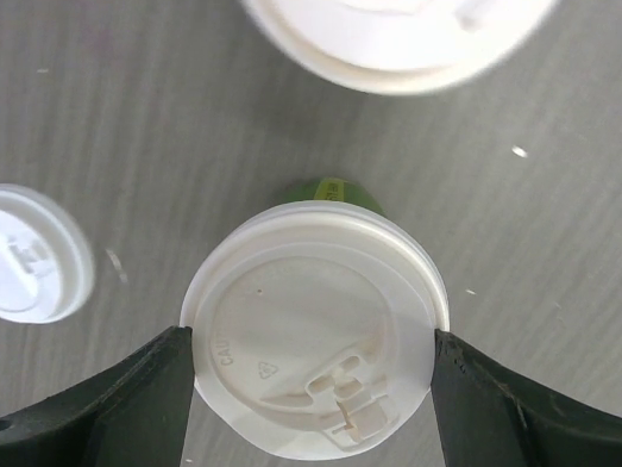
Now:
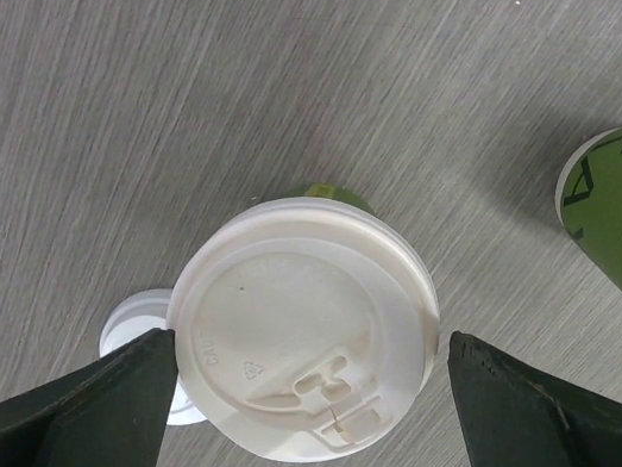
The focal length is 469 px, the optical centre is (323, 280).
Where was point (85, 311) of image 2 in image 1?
out of view
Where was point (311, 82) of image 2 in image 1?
out of view
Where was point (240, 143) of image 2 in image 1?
[11, 10]
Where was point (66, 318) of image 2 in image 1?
out of view
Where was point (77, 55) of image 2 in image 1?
out of view
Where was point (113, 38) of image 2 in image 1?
out of view
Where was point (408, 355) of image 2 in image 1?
moved
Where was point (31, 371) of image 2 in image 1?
out of view
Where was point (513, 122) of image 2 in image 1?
out of view
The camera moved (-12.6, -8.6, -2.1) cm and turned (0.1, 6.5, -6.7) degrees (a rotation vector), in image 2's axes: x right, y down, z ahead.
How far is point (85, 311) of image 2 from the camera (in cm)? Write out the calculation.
Same point in image 1: out of view, so can't triangulate
Depth by eye: about 28.2 cm
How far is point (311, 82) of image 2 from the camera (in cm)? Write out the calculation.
Same point in image 1: out of view, so can't triangulate
Depth by eye: about 22.4 cm
